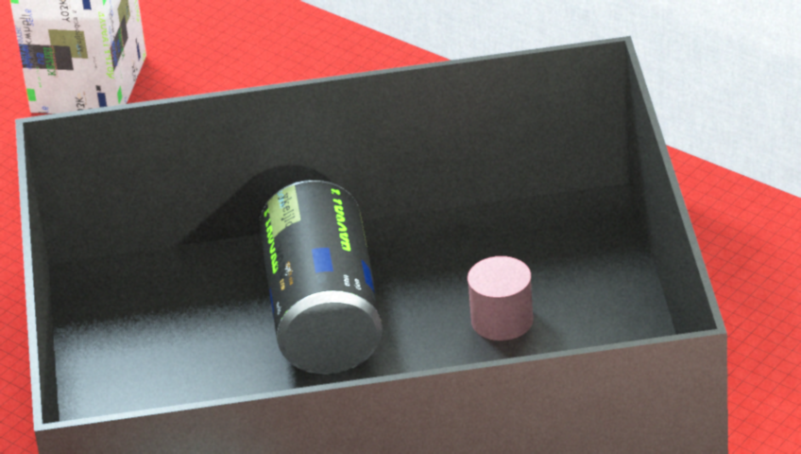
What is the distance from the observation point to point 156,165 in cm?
209.7

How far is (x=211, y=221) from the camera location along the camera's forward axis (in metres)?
2.132

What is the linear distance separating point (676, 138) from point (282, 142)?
2.257 feet

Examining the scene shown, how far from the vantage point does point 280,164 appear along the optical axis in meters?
2.110

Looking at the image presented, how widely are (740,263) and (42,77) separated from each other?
0.512 meters

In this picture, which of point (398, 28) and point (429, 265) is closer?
point (429, 265)

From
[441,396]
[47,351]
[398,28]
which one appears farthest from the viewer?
[398,28]

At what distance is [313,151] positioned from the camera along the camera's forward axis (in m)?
2.107

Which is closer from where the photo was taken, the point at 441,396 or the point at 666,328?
the point at 441,396

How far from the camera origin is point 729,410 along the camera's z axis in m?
1.981

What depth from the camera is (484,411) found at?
1.868 metres

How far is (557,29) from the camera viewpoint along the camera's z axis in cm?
273.3

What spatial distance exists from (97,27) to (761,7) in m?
0.609

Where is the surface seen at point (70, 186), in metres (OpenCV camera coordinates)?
(-0.215, -0.026, 2.099)

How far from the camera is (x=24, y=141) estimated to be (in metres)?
2.049

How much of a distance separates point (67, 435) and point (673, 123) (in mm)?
985

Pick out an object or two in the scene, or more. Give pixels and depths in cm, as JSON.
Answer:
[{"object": "cylinder", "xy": [501, 298], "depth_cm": 202.1}]

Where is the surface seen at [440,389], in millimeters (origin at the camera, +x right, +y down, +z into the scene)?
(23, 93, 1853)
